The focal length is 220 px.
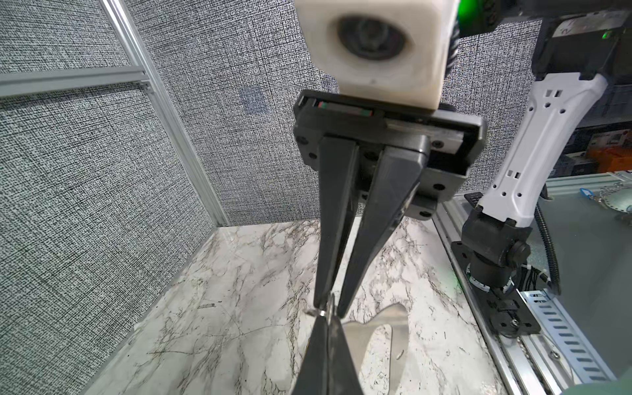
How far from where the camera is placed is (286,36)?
53.0cm

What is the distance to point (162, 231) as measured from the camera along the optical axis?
63.3cm

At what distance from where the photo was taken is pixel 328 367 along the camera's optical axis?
0.218 feet

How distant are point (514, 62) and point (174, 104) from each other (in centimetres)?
89.5

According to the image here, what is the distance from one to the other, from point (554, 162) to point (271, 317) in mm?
532

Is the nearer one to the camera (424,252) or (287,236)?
(424,252)

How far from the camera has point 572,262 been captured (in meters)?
0.432

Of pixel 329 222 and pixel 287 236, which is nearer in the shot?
pixel 329 222

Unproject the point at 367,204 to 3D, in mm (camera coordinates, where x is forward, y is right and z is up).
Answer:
(103, 20, -1)

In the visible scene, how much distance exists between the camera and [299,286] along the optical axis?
0.510 meters

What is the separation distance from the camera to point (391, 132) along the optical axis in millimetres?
107

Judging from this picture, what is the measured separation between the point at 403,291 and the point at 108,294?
2.123 ft

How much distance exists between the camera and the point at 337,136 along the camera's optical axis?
0.366 feet

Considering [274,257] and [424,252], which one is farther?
[274,257]

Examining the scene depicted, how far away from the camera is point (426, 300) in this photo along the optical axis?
42.6 centimetres

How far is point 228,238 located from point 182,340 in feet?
1.006

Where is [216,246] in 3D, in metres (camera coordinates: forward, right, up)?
(0.693, -0.344, -0.127)

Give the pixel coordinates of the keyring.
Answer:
[319, 312]
